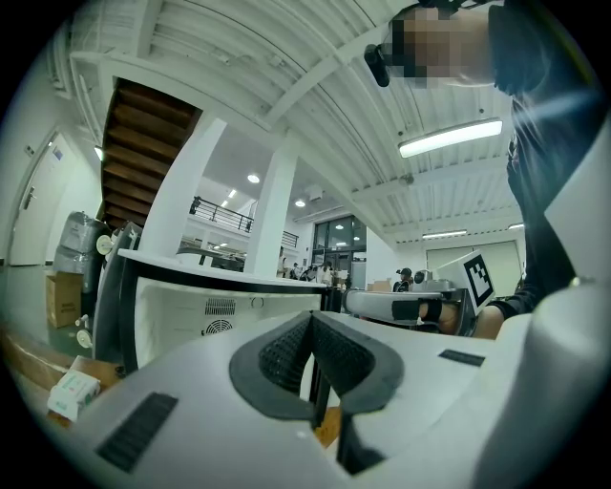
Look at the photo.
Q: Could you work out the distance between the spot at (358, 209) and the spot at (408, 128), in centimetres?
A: 169.0 cm.
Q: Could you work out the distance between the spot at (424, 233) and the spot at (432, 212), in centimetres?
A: 98.5 cm.
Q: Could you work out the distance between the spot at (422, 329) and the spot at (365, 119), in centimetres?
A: 193.5 cm.
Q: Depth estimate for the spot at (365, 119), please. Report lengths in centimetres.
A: 126.0 cm.
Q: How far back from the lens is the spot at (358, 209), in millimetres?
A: 2744 mm.
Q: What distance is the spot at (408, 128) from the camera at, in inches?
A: 47.0 in.
